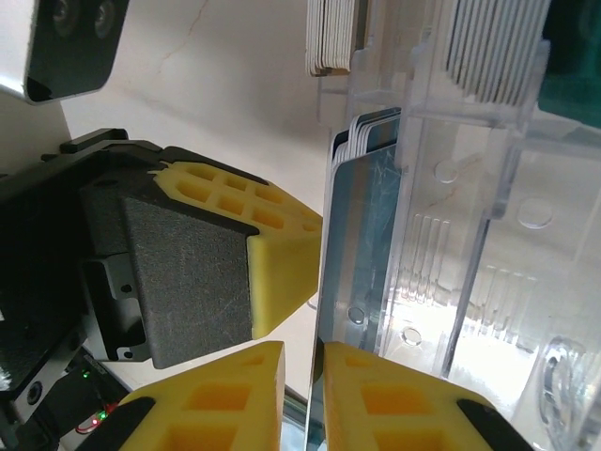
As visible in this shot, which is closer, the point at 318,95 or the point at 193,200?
the point at 193,200

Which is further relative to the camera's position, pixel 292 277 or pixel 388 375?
pixel 292 277

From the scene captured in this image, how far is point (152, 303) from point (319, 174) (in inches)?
4.37

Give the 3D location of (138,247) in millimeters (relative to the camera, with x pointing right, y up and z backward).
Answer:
(-42, -6, -96)

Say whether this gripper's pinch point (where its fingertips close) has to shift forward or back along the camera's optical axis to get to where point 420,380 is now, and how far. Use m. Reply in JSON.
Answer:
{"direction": "back", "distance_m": 0.024}

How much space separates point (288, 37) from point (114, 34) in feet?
0.302

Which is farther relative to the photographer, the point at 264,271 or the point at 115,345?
the point at 115,345

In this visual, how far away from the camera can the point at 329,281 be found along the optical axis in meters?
0.097

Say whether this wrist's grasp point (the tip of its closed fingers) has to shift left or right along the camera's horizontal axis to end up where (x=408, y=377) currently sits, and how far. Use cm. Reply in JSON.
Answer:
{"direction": "right", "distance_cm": 2.0}

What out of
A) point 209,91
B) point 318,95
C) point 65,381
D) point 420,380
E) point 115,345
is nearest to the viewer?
point 420,380

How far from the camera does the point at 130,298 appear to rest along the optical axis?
11.4 cm

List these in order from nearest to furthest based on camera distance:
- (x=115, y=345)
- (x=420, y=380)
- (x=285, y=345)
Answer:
(x=420, y=380), (x=115, y=345), (x=285, y=345)

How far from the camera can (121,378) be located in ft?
1.464

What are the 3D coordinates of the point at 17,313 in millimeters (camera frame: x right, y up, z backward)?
(-64, -20, -83)

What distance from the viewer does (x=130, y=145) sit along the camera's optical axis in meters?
0.125

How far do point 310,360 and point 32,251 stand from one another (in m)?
0.187

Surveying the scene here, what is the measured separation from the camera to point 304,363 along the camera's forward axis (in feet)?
0.793

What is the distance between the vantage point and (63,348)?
0.105 meters

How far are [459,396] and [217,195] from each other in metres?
0.081

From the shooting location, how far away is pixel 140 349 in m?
0.119

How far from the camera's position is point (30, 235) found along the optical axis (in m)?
0.084

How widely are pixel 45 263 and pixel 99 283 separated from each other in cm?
2.0

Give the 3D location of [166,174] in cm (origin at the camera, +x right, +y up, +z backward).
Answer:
(-4.0, 1.6, -11.1)

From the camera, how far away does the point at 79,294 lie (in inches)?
4.16

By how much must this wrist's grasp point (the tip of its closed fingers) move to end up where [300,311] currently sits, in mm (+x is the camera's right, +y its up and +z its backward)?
(-1, -19, -134)

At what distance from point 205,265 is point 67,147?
0.235 feet

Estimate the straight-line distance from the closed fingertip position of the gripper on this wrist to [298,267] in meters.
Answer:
0.026
